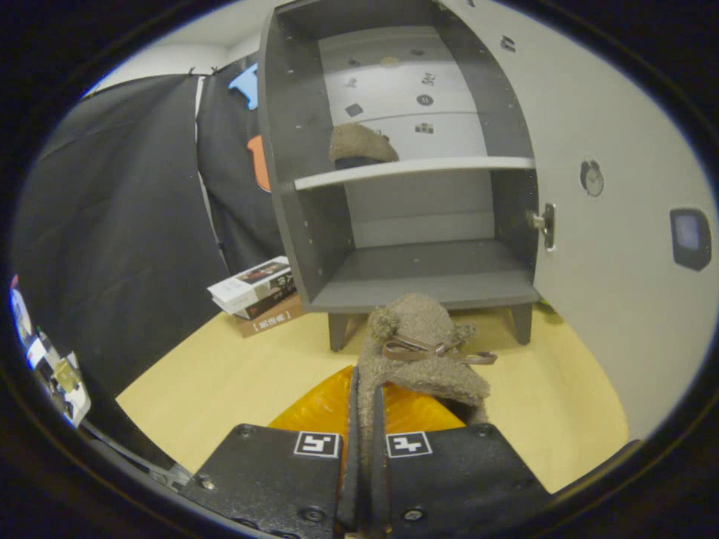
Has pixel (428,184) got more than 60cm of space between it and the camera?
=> no
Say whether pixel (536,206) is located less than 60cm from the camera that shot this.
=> yes
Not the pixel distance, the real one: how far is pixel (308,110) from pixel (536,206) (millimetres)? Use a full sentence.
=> The estimated distance from pixel (536,206) to pixel (308,110) is 448mm.
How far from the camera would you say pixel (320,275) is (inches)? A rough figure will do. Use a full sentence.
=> Pixel (320,275) lies at roughly 16in from the camera.
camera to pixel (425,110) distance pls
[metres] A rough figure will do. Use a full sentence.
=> The camera is separated from pixel (425,110) by 0.43m.
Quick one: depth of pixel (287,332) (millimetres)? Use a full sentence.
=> From where the picture was taken, pixel (287,332) is about 513mm away.
